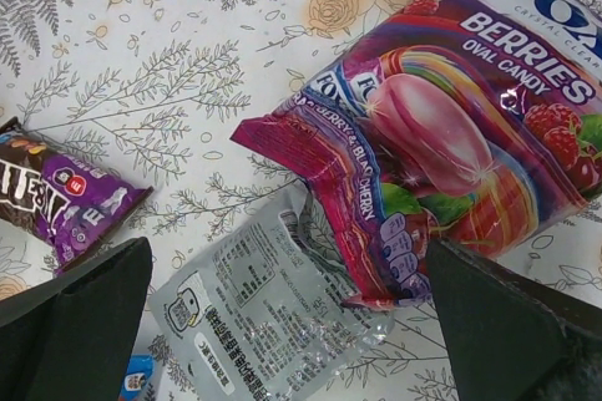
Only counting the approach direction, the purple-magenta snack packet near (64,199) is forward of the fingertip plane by 3.0in.
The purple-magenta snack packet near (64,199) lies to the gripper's left.
